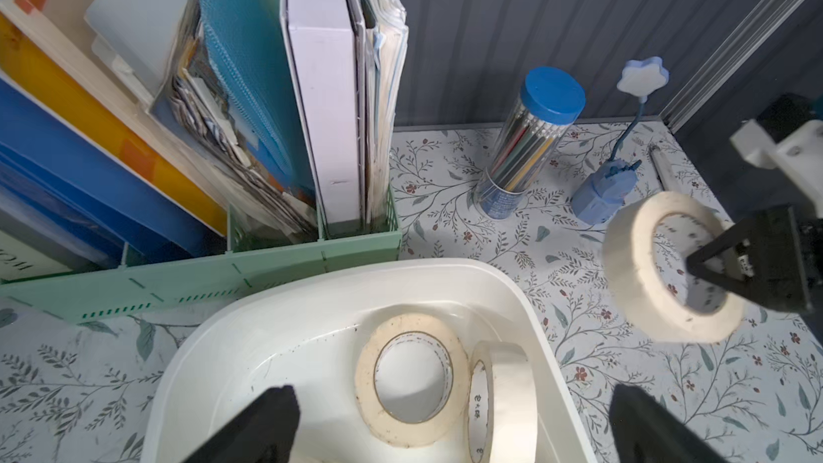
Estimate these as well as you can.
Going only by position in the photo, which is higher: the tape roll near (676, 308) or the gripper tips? the tape roll near (676, 308)
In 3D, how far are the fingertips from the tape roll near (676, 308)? roughly 24.1 cm
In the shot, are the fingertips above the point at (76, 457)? yes
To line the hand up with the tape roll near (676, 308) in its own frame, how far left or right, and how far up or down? right: 17.6 cm; down: 9.0 cm
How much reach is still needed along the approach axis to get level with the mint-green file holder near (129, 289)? roughly 18.4 cm
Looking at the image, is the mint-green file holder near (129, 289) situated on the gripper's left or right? left
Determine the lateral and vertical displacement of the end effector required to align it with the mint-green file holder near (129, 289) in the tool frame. left: 29.6 cm; down: 11.1 cm
